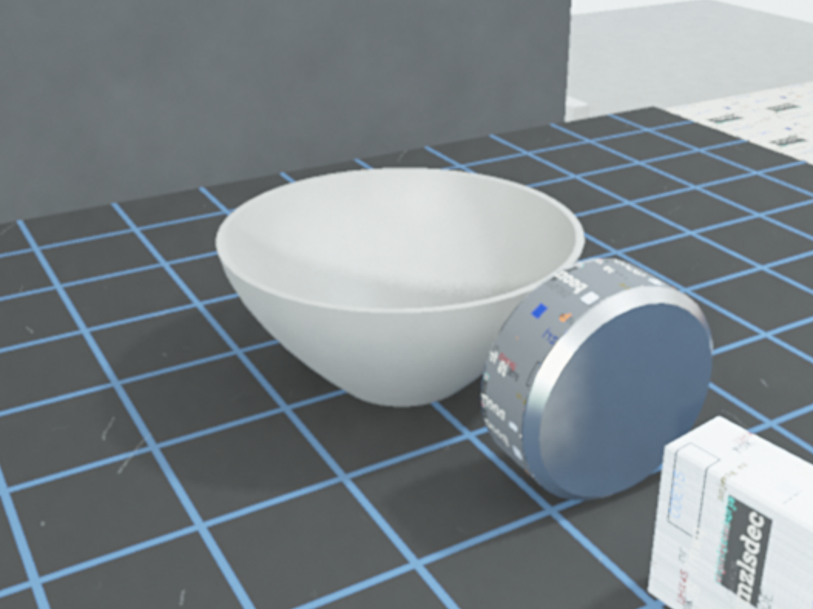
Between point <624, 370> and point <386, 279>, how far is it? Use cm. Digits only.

17.2

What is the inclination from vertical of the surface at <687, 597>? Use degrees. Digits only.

0

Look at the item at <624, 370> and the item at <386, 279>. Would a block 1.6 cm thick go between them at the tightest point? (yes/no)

No.

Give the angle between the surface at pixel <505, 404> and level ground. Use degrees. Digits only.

85

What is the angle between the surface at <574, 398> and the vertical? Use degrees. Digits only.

0

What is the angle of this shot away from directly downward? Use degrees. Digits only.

63

